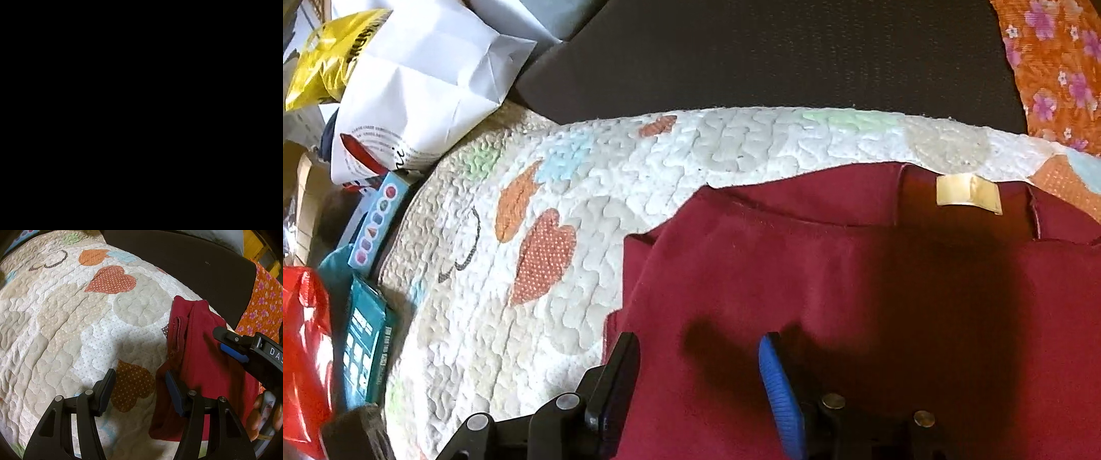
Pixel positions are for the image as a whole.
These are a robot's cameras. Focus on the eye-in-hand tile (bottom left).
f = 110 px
From the viewpoint of this photo, the point at 128,407 is 5 inches away.
From the viewpoint of this photo, the point at 117,286 is 7 inches away.
From the viewpoint of this photo, the quilted bedspread at 74,322 is 5 inches away.
From the viewpoint of this photo, the point at 192,326 is 5 inches away.
From the viewpoint of this photo, the point at 133,401 is 5 inches away.
From the viewpoint of this photo, the point at 193,314 is 6 inches away.
